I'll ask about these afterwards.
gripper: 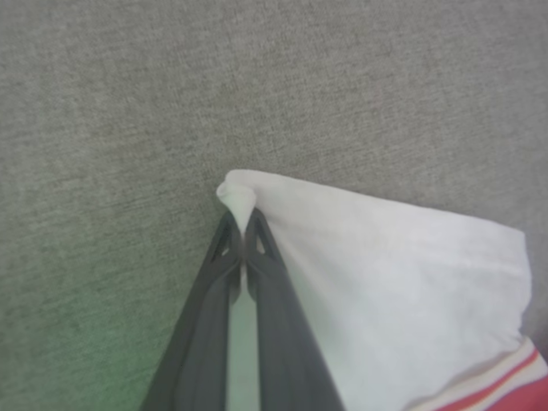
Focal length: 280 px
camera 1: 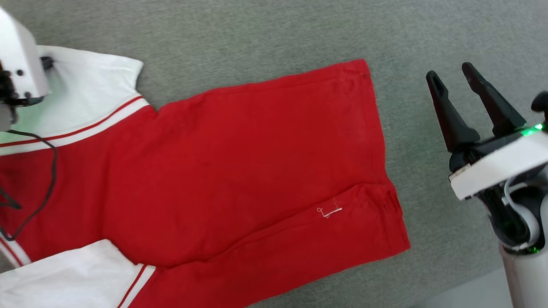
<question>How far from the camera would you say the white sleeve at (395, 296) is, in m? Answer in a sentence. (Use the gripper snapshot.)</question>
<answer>The camera sees the white sleeve at (395, 296) at a depth of 0.105 m.</answer>
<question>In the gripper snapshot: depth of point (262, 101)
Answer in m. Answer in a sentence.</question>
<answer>The camera is separated from point (262, 101) by 0.092 m.</answer>
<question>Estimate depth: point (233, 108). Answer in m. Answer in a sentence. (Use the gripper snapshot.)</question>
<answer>The z-distance from the camera to point (233, 108) is 0.090 m.</answer>
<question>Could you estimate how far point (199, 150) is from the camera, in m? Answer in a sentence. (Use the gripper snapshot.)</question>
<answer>In camera coordinates, point (199, 150) has a depth of 0.088 m.</answer>
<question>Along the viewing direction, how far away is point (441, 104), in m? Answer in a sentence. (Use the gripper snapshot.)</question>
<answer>The image puts point (441, 104) at a depth of 0.108 m.</answer>
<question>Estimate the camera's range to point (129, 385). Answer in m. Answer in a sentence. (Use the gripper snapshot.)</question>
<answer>Measured from the camera, point (129, 385) is 0.089 m away.</answer>
